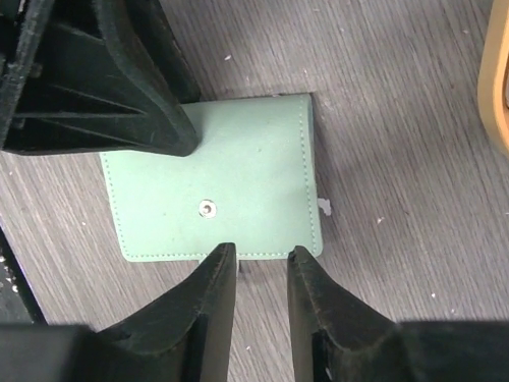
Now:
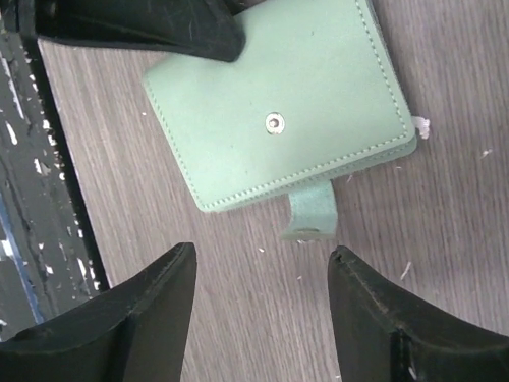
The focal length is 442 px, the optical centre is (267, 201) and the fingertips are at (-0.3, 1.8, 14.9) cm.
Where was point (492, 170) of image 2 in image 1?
[387, 233]
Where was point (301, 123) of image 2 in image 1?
[231, 213]
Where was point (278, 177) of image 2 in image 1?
[200, 251]
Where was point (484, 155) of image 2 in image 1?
[378, 222]
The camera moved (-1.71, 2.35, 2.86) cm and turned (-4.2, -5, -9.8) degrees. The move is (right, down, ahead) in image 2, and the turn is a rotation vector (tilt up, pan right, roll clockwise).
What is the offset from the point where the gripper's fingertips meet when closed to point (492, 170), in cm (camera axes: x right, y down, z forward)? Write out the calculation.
Match in image 1: (387, 233)
Lens distortion: small
Corrected for the turn = (387, 233) rotated by (4.2, 5, 9.8) degrees = (424, 225)
Parallax in x = 424 - 492 = -68 px
Pixels from centre = 424 - 267 = 157 px
Depth = (focal length · move right - pixels from centre · move ahead) / parallax = (442 · (-1.71) - 157 · 2.86) / (-68) = (-755.82 - 449.02) / (-68) = -1204.84 / (-68) = 17.7 cm
Right of the camera = (x - centre x) · depth / focal length = (492 - 267) · 17.7 / 442 = 9.0 cm
Down from the camera = (y - centre y) · depth / focal length = (170 - 201) · 17.7 / 442 = -1.2 cm
Offset = (right, down, depth) - fingertips = (9.0, -1.2, 17.7) - (-0.3, 1.8, 14.9) = (9.3, -3.0, 2.8) cm
Between the fingers? no
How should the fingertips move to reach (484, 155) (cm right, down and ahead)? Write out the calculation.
Match in image 1: (378, 222)
Lens distortion: small
Corrected for the turn = (378, 222) rotated by (4.2, 5, 9.8) degrees = (417, 212)
Parallax in x = 417 - 484 = -67 px
Pixels from centre = 417 - 267 = 150 px
Depth = (focal length · move right - pixels from centre · move ahead) / parallax = (442 · (-1.71) - 150 · 2.86) / (-67) = (-755.82 - 429) / (-67) = -1184.82 / (-67) = 17.7 cm
Right of the camera = (x - centre x) · depth / focal length = (484 - 267) · 17.7 / 442 = 8.7 cm
Down from the camera = (y - centre y) · depth / focal length = (155 - 201) · 17.7 / 442 = -1.8 cm
Offset = (right, down, depth) - fingertips = (8.7, -1.8, 17.7) - (-0.3, 1.8, 14.9) = (9.0, -3.6, 2.8) cm
Between the fingers? no
